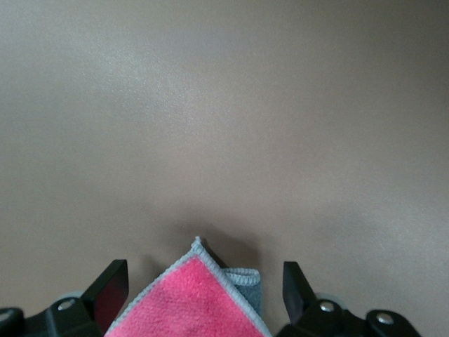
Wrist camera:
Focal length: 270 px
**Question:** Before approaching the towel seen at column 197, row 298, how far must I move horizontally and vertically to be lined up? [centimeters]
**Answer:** 0.5 centimeters to the left; 1.0 centimeters down.

